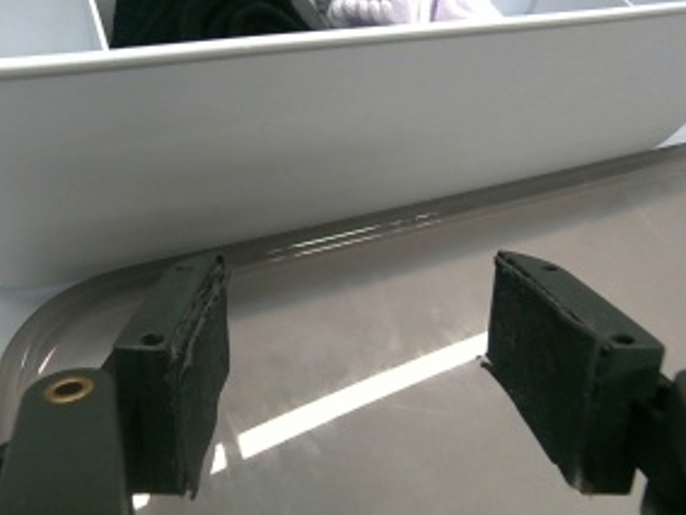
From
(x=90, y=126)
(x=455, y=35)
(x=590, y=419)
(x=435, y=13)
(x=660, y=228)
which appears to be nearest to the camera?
(x=590, y=419)

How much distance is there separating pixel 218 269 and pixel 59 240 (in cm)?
6.1

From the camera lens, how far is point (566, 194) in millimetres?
214

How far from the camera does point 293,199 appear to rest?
15.3 cm

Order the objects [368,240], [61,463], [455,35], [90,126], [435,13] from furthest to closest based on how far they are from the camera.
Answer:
[368,240] → [435,13] → [455,35] → [90,126] → [61,463]

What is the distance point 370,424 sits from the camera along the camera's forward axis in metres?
0.142

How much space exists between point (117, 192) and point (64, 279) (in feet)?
0.130

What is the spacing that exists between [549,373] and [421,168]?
0.322 ft

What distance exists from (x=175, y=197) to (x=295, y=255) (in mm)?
49

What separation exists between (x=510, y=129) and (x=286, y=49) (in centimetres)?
9.1

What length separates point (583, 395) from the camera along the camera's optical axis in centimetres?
7.4

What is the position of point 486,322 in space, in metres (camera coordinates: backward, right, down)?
(-0.170, 0.045, 0.021)

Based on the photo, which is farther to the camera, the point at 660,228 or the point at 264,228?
the point at 660,228

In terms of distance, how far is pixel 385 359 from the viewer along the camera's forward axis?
15.4 centimetres

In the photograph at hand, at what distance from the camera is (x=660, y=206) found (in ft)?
0.731

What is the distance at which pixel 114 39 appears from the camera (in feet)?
0.498

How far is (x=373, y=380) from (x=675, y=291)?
122 millimetres

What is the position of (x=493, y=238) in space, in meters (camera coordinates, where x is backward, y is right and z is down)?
(-0.192, 0.054, -0.007)

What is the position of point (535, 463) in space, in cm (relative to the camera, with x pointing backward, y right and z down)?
(-14.6, 5.2, 5.6)

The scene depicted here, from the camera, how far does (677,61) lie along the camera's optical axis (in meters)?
0.179

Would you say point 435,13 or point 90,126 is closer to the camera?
point 90,126

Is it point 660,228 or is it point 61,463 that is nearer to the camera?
point 61,463

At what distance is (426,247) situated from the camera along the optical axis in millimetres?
183
